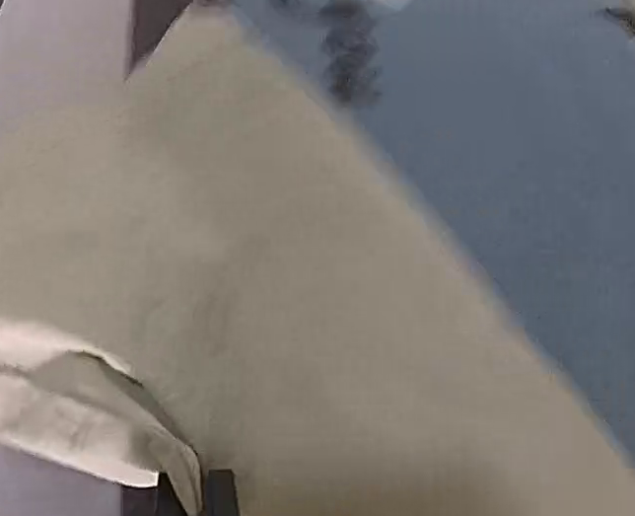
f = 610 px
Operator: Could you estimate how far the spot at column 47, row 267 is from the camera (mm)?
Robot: 148 mm.
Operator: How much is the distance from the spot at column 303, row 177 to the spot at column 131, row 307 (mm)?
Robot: 71 mm.
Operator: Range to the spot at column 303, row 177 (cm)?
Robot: 18.9 cm.
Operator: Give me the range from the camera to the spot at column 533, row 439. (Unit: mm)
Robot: 161 mm.
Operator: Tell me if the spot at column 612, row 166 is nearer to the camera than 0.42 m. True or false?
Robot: True.
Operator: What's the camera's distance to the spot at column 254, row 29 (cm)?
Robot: 23.7 cm.
